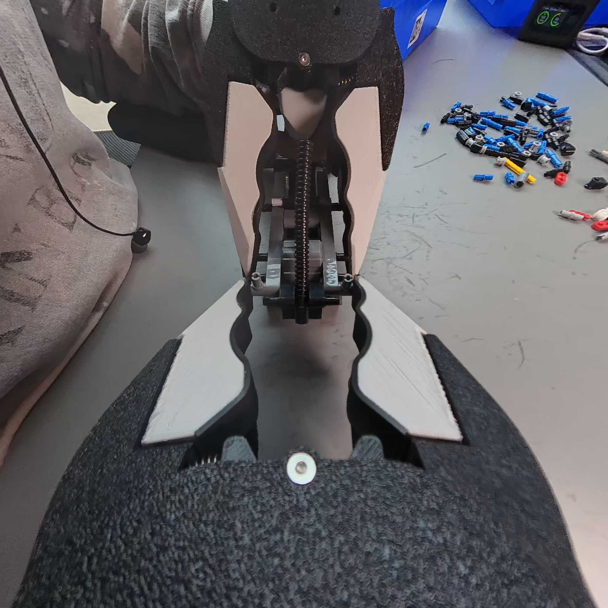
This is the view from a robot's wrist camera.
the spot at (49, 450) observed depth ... 14.8 cm
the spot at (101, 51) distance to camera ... 24.1 cm
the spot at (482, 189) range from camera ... 24.5 cm
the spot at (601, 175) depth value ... 25.0 cm
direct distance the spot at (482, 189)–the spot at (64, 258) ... 34.8 cm
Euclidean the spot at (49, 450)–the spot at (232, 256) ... 16.6 cm
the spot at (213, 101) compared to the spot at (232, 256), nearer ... The spot at (213, 101)
